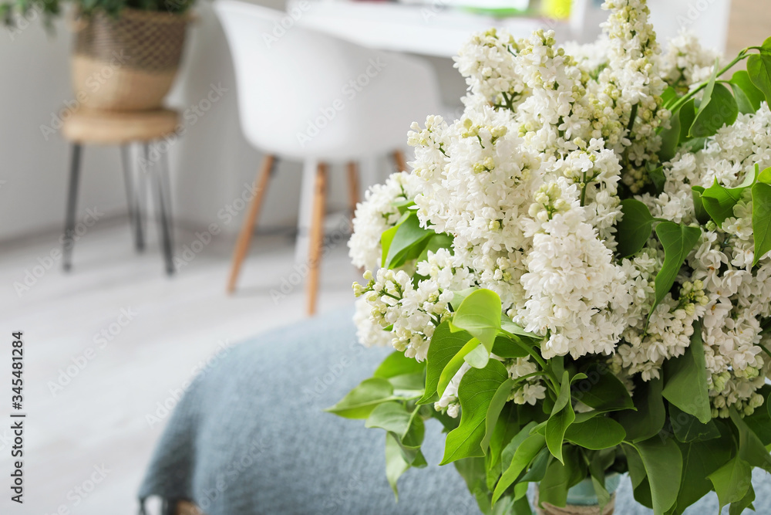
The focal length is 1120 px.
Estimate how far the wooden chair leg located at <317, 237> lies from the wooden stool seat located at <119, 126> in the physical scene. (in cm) 61.0 centimeters.
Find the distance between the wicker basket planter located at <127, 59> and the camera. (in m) 2.918 meters.
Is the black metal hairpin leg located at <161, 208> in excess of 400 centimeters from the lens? No.
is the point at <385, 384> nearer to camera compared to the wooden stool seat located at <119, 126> Yes.
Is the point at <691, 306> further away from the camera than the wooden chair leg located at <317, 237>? No.
